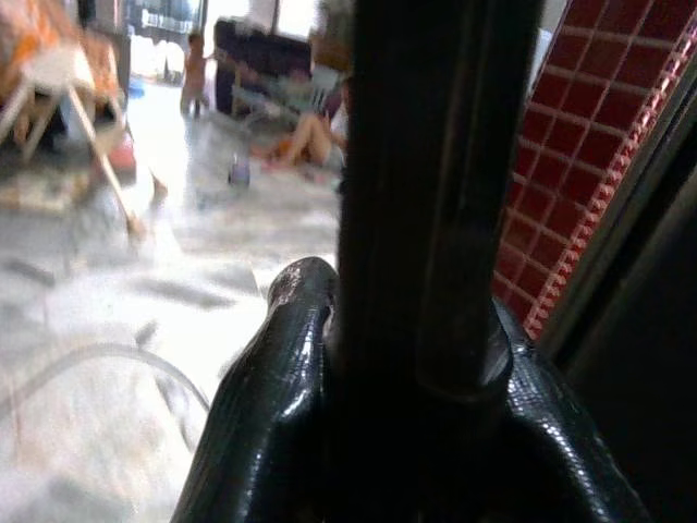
Operator: Need depth of point (132, 482) from the camera. Reply in plain English.
Robot: Point (132, 482) has a depth from the camera of 94.3 centimeters.
Operator: Give me the range from the camera to point (527, 220). Reply in plain English.
Robot: The distance from the camera to point (527, 220) is 66.6 centimeters.
Operator: What's the z-distance of point (243, 357) from the camera? Reply in plain English.
Robot: Measured from the camera, point (243, 357) is 6.6 centimeters away.
